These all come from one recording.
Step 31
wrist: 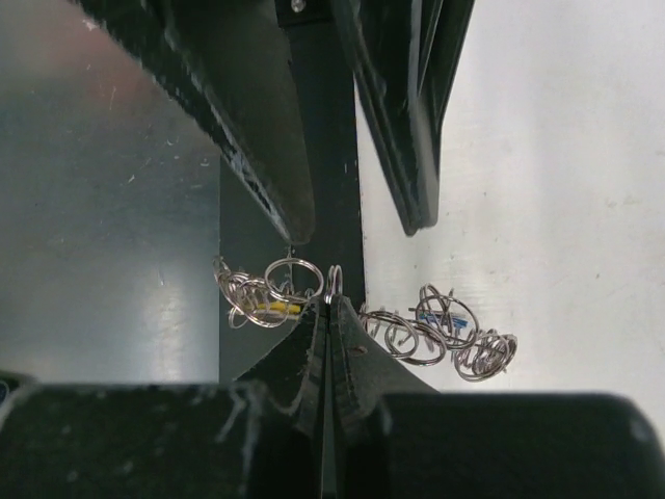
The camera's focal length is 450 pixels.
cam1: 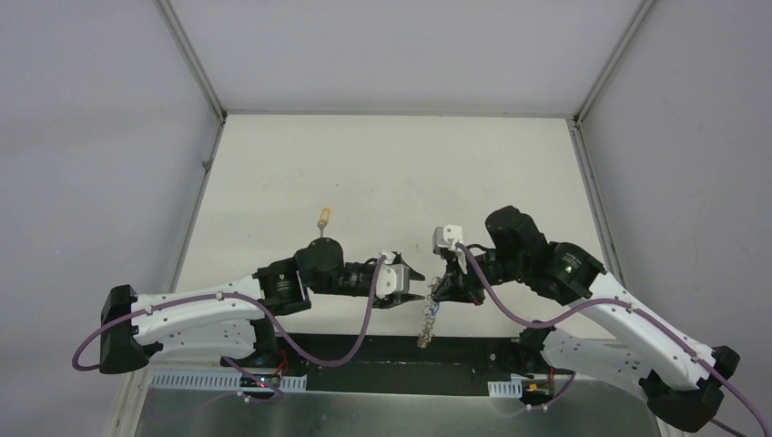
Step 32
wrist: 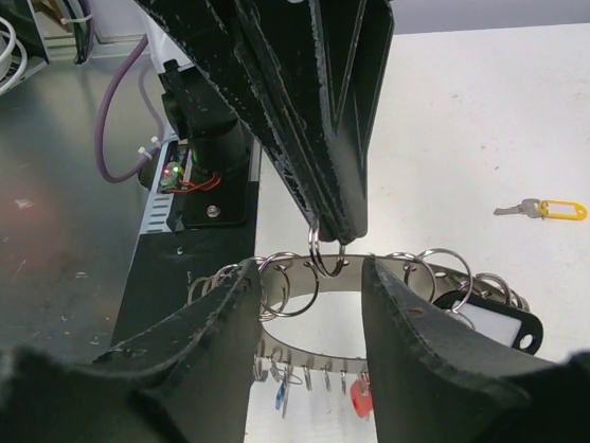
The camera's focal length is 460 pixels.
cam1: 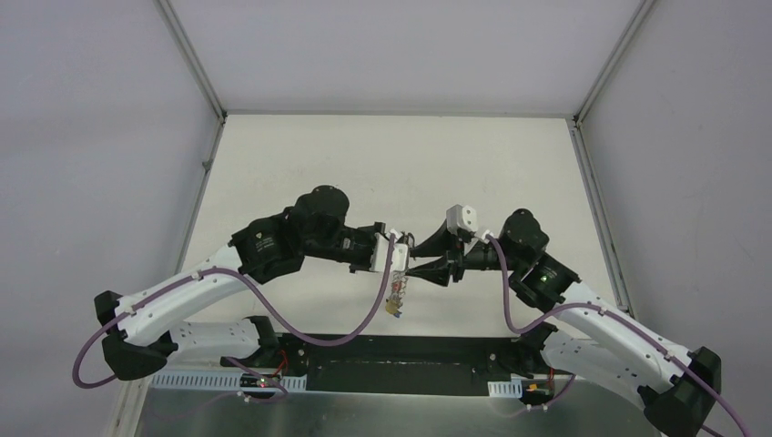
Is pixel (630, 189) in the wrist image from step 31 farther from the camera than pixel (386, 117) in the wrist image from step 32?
no
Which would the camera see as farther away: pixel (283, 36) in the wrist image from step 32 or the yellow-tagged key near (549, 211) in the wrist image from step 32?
the yellow-tagged key near (549, 211) in the wrist image from step 32
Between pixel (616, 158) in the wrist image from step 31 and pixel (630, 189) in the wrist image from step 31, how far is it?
2.5 centimetres
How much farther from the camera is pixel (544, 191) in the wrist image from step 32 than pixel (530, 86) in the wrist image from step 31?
12.6 centimetres
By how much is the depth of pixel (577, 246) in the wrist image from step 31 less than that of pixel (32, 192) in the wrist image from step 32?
22.6 centimetres
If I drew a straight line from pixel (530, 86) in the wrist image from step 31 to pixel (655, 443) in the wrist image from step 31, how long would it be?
37.9 centimetres
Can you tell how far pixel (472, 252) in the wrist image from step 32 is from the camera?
44.4 centimetres
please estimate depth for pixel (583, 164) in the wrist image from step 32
49.9 centimetres
